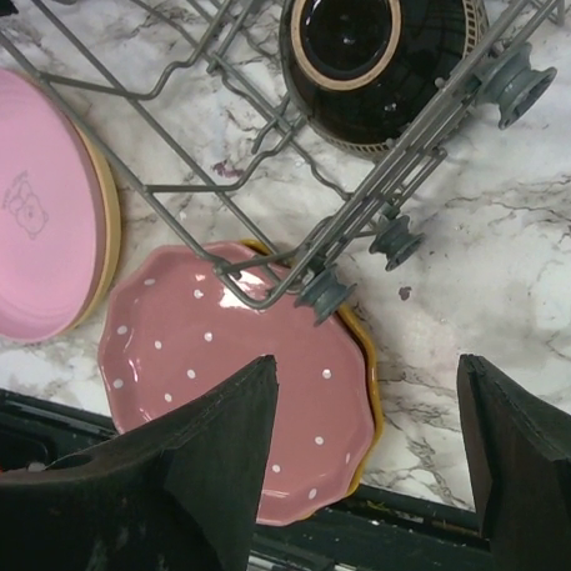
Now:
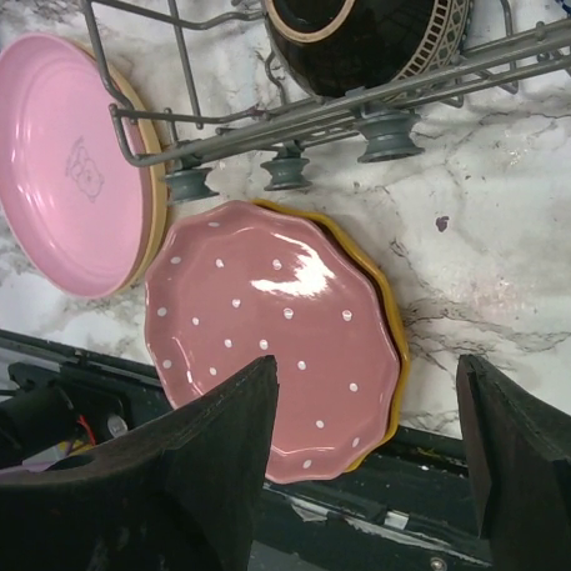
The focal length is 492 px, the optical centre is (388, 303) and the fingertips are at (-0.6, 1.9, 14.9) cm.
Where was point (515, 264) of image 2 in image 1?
[471, 336]
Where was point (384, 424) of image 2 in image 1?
[349, 475]
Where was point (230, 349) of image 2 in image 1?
[192, 380]
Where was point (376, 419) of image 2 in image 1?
[340, 470]
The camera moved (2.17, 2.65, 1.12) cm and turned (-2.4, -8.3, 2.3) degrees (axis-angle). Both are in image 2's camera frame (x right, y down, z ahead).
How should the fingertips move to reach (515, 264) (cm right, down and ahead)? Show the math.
Same point in image 1: (471, 336)
Lens distortion: small
With the camera's turn undone = (471, 336) rotated by (2.4, 8.3, -2.3) degrees = (547, 311)
Shift in y = 311 - 264 = 47 px
Pixels from centre = 311 - 303 = 8 px
Depth = (focal length * move down - pixels from centre * move ahead) / shift = (492 * 2.65 - 8 * 1.12) / 47 = (1303.8 - 8.96) / 47 = 1294.84 / 47 = 27.5 cm
Right of the camera = (x - centre x) * depth / focal length = (515 - 388) * 27.5 / 492 = 7.1 cm
Down from the camera = (y - centre y) * depth / focal length = (264 - 303) * 27.5 / 492 = -2.2 cm
From the fingertips = (right, down, depth) - fingertips = (7.1, -2.2, 27.5) - (-0.6, 1.9, 14.9) = (7.7, -4.1, 12.6) cm
Between the fingers? no
